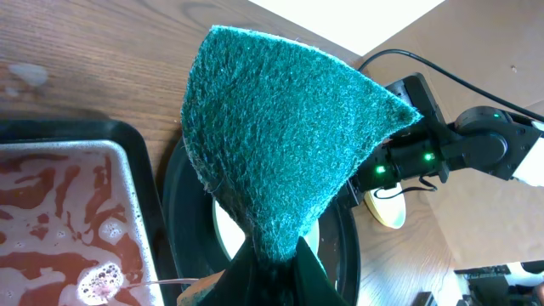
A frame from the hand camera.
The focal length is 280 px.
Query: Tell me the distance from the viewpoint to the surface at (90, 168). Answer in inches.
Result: The camera is 9.7 inches from the surface at (90, 168).
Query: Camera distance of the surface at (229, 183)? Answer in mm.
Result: I'd say 84 millimeters.
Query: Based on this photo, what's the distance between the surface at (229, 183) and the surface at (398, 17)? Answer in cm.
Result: That's roughly 100.1 centimeters.
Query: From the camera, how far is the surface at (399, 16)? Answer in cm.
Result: Roughly 87.7 centimeters.
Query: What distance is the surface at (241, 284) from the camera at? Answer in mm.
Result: 62 millimeters or so.
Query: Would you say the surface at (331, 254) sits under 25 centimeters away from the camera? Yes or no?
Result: No.
